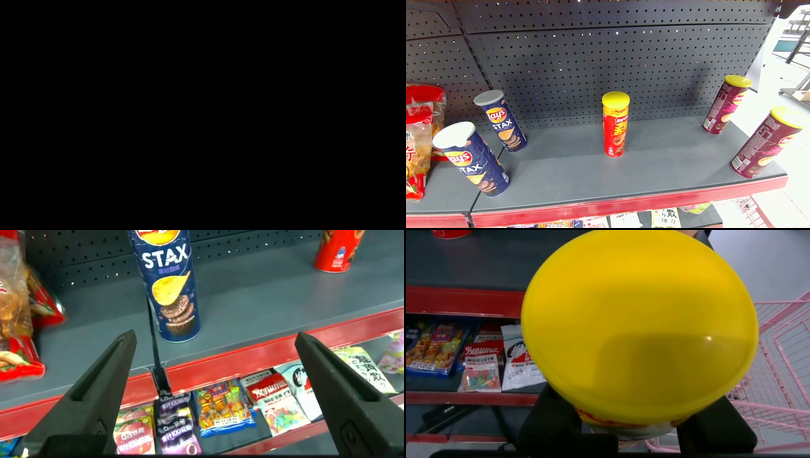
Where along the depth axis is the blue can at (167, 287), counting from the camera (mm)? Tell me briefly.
Roughly 242 millimeters from the viewpoint.
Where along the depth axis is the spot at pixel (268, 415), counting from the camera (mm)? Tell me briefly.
Roughly 623 millimeters from the viewpoint.
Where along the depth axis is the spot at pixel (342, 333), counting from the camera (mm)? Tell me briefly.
Roughly 308 millimeters from the viewpoint.
